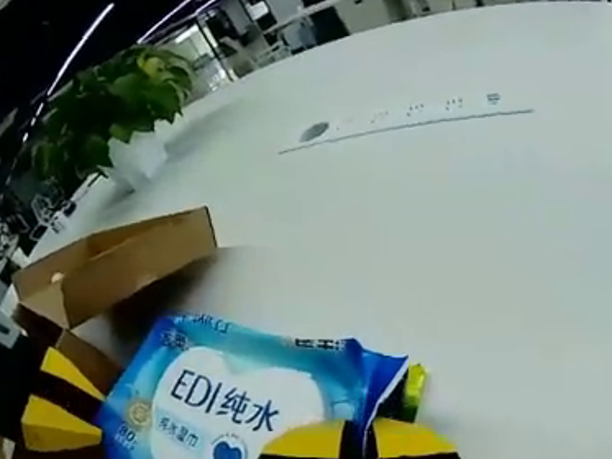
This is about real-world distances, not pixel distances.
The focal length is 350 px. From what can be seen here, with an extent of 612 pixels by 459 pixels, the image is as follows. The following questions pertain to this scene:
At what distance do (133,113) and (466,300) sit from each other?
0.636 meters

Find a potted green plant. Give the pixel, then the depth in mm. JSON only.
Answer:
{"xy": [102, 118], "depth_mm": 549}

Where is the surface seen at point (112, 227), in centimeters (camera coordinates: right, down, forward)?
(-38.1, -1.5, 60.4)

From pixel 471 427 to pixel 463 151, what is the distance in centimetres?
21.4

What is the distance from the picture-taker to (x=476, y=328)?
6.04 inches

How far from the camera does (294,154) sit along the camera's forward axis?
1.297 feet

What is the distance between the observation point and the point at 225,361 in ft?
0.537

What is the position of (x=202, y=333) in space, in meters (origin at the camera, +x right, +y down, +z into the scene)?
(-0.059, 0.057, 0.183)

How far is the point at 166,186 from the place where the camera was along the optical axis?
0.573 metres

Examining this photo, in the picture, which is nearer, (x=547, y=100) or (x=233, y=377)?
(x=233, y=377)

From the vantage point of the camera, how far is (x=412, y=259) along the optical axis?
0.675 ft

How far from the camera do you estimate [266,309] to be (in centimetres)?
23.7

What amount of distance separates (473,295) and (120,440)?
0.711ft

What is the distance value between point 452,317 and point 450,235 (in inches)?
2.36

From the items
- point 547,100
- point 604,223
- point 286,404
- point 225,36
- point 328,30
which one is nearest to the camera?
point 286,404

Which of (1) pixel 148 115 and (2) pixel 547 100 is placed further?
(1) pixel 148 115

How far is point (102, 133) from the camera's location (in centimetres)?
55.4

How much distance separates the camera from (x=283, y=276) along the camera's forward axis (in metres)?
0.253
